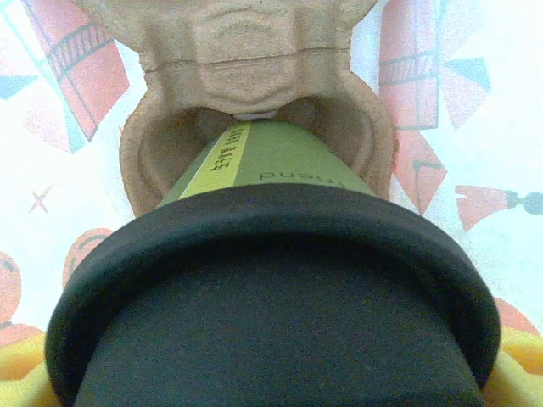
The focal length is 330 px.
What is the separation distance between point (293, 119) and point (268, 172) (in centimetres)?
9.4

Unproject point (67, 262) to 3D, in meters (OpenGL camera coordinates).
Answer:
(-0.120, -0.035, -0.199)

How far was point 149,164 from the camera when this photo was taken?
0.151 metres

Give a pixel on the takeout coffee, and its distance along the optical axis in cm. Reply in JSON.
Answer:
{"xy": [280, 162], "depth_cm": 7.9}

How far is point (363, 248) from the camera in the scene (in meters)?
0.059

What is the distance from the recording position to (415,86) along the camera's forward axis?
16.9 cm

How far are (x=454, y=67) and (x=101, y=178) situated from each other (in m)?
0.193

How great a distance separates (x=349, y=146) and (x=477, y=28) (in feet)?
0.285

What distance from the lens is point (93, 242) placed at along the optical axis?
0.195 metres

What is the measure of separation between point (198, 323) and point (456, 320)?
5.4cm

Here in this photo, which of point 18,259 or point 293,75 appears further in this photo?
point 18,259

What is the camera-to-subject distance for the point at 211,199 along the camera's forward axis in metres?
0.054

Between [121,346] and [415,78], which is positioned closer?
[121,346]

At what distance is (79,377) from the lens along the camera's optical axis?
0.065 metres

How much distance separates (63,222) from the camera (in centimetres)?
18.8

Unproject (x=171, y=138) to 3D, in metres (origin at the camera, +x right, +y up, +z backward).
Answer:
(-0.044, 0.030, -0.154)

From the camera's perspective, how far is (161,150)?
153 mm

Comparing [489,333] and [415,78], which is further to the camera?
[415,78]
